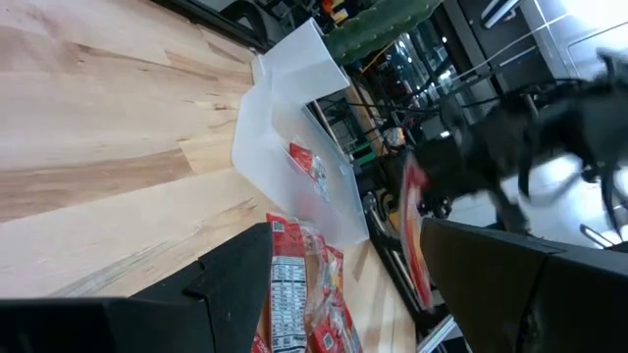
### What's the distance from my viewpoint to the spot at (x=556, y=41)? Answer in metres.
3.456 m.

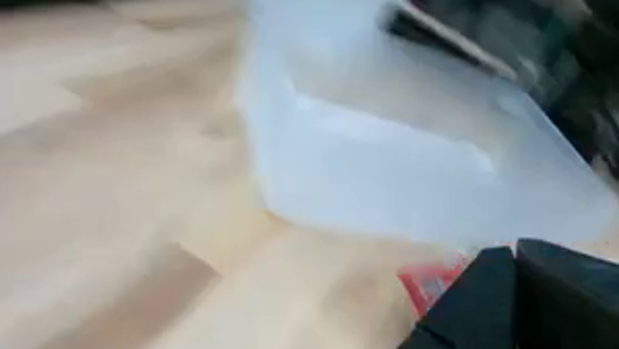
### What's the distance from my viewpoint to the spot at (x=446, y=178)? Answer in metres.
0.412 m.

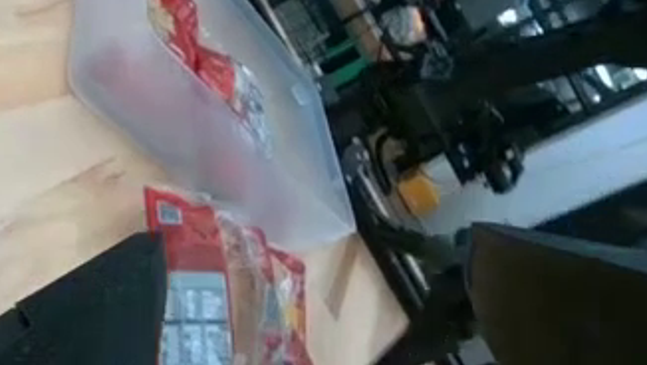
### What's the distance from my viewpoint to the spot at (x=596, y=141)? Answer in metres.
3.838 m.

